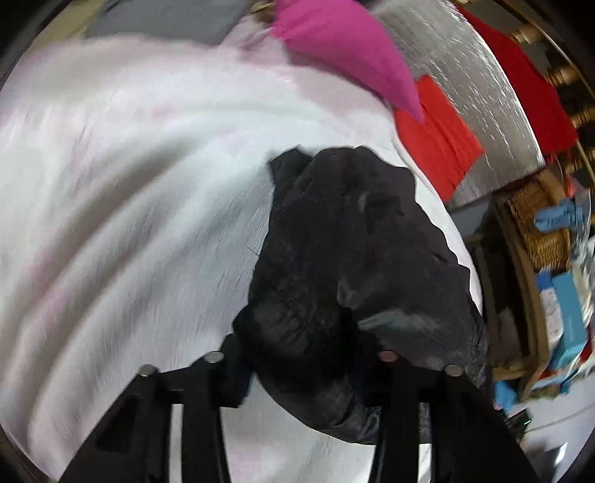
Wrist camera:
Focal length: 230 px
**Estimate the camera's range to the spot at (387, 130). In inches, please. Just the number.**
17.0

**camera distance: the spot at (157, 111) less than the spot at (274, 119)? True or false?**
True

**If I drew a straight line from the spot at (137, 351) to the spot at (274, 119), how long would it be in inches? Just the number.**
10.2

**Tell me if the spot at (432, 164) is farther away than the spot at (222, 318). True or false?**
True

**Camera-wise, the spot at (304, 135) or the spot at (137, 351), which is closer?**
spot at (137, 351)

